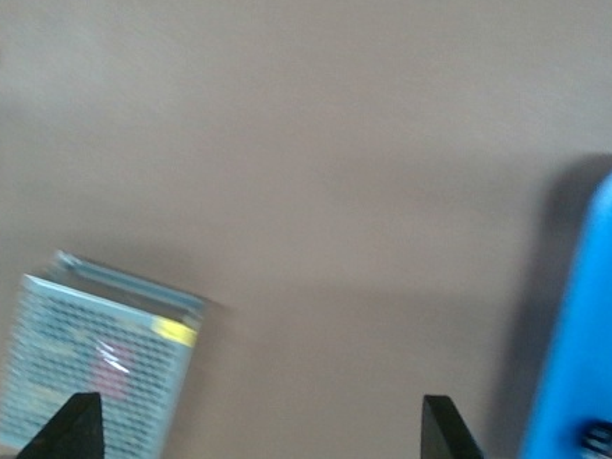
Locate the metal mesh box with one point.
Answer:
(99, 364)

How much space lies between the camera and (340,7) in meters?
0.316

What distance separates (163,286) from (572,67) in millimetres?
285

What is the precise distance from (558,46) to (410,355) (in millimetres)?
212

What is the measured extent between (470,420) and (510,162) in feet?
0.573

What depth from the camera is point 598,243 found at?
12.26 inches

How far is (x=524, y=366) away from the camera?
0.361m

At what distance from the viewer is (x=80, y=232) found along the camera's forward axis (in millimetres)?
341

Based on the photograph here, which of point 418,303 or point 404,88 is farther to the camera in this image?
point 418,303

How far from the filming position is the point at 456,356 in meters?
0.360

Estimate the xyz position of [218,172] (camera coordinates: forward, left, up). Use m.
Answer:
(0.334, 0.055, 0.036)

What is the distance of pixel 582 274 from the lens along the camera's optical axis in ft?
1.033

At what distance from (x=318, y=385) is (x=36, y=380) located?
176 mm

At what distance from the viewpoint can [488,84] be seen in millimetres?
325

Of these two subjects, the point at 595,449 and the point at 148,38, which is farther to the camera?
the point at 595,449

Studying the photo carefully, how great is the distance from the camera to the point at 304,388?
0.363 meters

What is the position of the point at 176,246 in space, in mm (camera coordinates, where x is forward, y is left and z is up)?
(343, 83, -11)
